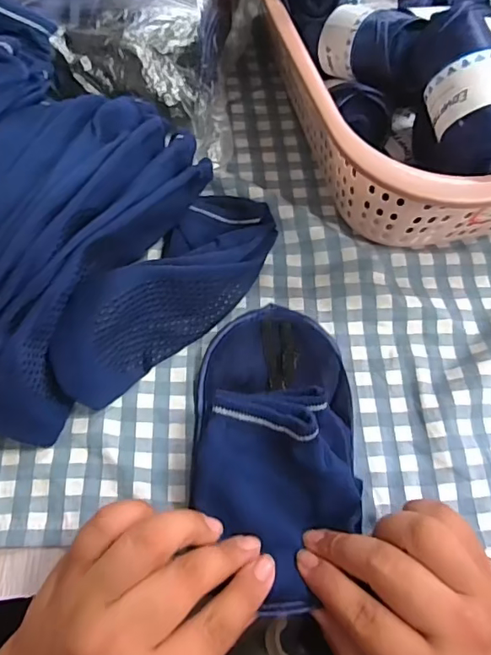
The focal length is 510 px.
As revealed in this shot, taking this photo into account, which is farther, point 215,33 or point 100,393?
point 215,33

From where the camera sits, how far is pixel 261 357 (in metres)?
0.321

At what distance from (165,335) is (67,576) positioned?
0.496ft

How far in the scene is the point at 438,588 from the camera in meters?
0.226

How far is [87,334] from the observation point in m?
0.289

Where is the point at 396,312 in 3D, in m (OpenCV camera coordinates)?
(0.102, -0.010, 0.346)

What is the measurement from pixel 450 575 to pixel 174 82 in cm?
33.9

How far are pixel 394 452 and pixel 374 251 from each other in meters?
0.143

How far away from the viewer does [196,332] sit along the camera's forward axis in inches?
13.29

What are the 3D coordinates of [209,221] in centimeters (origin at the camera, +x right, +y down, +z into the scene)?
(-2.5, -7.5, 36.1)

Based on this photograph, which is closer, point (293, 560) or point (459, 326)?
point (293, 560)

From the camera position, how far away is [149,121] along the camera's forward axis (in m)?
0.311

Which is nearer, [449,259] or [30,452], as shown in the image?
[30,452]

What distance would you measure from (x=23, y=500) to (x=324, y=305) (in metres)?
0.223

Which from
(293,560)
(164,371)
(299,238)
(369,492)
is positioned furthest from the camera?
(299,238)

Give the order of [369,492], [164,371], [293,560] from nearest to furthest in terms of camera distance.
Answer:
[293,560], [369,492], [164,371]

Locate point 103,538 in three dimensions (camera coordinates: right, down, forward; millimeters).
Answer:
(-63, 93, 225)

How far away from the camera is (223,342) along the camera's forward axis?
31.9 centimetres

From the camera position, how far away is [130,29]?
34.5cm

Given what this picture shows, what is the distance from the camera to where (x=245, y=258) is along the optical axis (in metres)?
0.328

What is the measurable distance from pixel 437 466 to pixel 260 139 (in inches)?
11.24

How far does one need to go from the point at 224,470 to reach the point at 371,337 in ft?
0.461

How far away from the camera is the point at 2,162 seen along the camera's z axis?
28.4 cm
